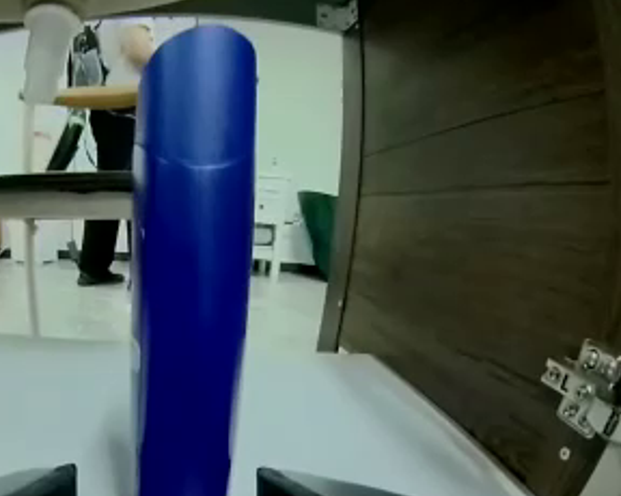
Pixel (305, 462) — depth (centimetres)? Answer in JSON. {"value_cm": 17.9}
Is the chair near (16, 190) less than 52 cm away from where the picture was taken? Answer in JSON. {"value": true}
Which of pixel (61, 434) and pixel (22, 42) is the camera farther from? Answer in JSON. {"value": "pixel (22, 42)"}
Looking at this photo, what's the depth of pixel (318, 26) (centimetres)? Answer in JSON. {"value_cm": 50.1}
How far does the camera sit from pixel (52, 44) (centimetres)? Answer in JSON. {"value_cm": 21.9}
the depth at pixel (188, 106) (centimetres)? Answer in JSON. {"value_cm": 7.6}
